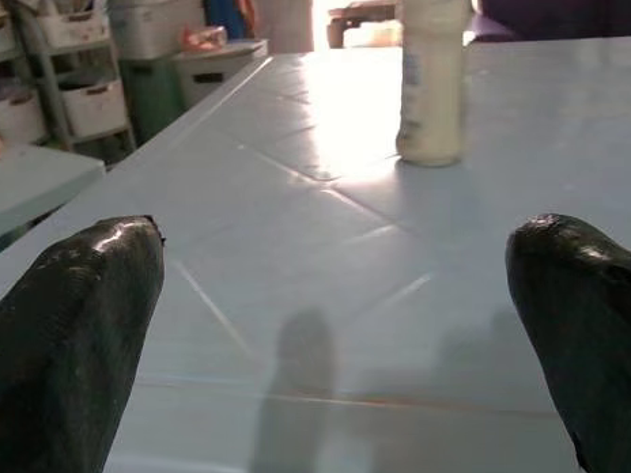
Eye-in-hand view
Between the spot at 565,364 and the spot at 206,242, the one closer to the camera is the spot at 565,364.
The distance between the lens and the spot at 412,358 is 21 cm.
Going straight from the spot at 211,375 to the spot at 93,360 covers 15 cm.
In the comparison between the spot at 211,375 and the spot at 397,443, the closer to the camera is the spot at 397,443.
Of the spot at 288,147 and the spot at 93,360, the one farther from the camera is the spot at 288,147.
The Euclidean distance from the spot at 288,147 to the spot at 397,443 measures 31 cm.
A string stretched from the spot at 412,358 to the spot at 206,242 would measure 14 cm.
